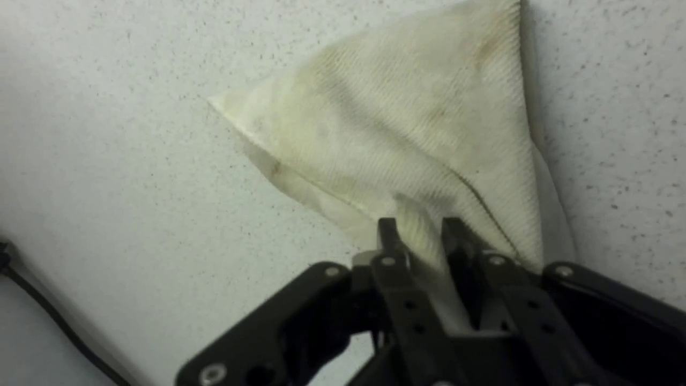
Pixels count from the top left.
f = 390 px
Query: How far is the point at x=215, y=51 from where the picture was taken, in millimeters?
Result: Approximately 250 mm.
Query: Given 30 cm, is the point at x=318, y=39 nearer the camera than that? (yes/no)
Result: yes
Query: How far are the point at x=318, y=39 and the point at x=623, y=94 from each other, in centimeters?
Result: 14.3 cm
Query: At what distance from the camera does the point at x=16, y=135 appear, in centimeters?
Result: 42.3 cm from the camera.
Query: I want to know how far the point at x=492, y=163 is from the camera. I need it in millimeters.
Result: It's about 159 mm away.
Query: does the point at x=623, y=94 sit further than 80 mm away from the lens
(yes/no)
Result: yes
